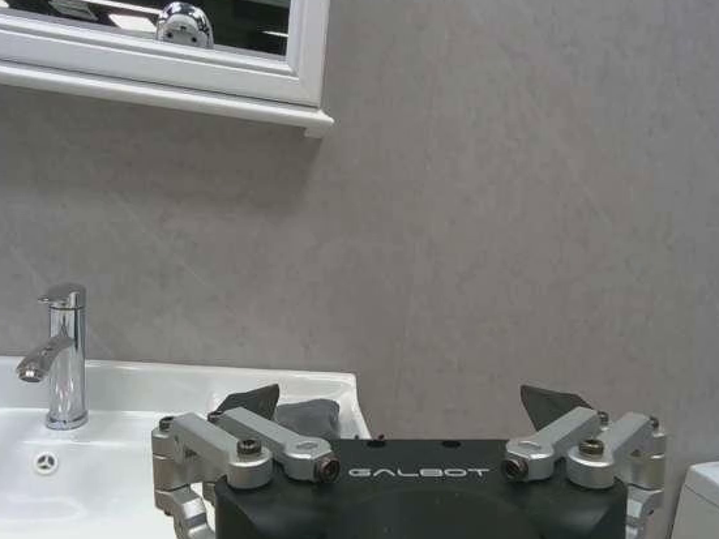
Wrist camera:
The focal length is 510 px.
Need depth of point <321, 319> from the camera.
1: 80.9 cm
2: 46.8 cm
Answer: 1
How far does point <436, 302> sit from point <272, 367>?
1: 15.8 cm
2: 51.1 cm
3: 28.4 cm
Answer: 3
If you measured from the camera, would point <272, 367> or point <59, 298> be closer?
1: point <272, 367>
2: point <59, 298>
Answer: 2
depth from camera for point <436, 302>
1: 56.5 cm
2: 38.0 cm
3: 83.8 cm
Answer: 3
From point <522, 69>, how far is point <321, 319>?
1: 51.3 cm
2: 105.1 cm
Answer: 1
Compute the depth difference, point <620, 163> minus point <47, 390>.
1: 13.7 cm
2: 6.3 cm
Answer: 1
How far does point <522, 69> lie from the point of view of this shot?
1: 33.2 cm
2: 127.4 cm
3: 81.4 cm
4: 52.0 cm
Answer: 3
What's the 3D distance point <59, 298> to point <47, 390>?
1: 17.0 cm
2: 32.1 cm
3: 60.5 cm
Answer: 1
